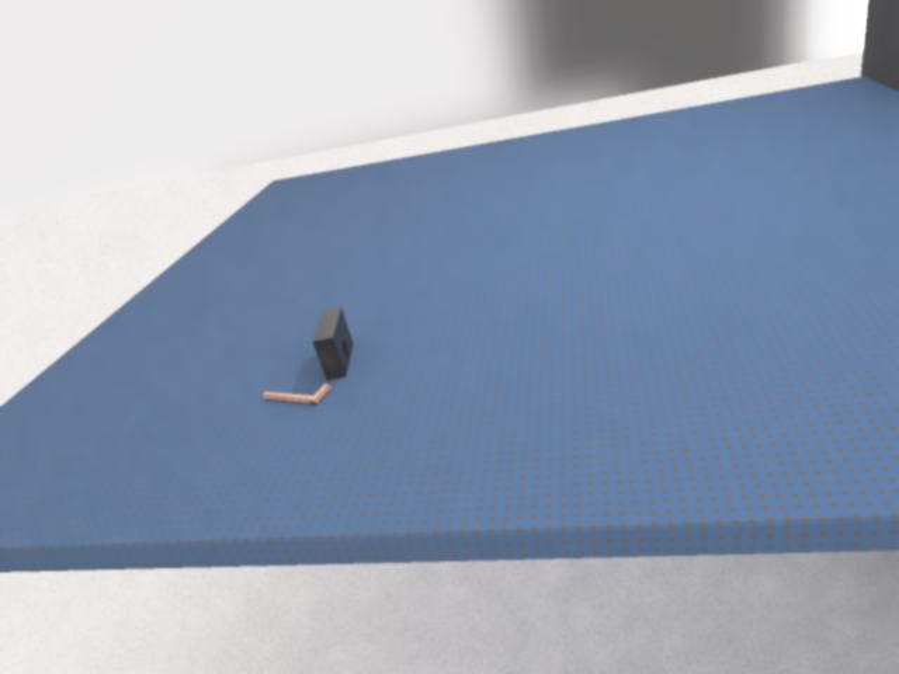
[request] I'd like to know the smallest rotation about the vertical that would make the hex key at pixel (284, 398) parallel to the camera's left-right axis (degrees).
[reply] 23
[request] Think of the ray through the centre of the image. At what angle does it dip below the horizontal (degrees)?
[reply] 29
